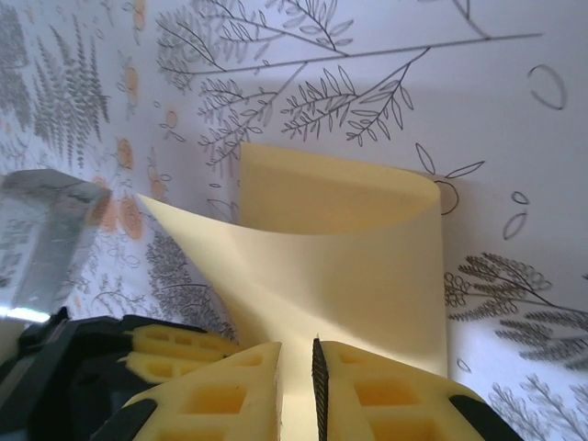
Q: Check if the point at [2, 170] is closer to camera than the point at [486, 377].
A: Nope.
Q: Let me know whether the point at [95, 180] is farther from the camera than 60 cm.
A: Nope.
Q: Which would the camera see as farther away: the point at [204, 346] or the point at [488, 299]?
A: The point at [204, 346].
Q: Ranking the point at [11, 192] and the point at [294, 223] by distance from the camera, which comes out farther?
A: The point at [294, 223].
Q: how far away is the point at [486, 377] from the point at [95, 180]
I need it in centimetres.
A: 25.6 cm.
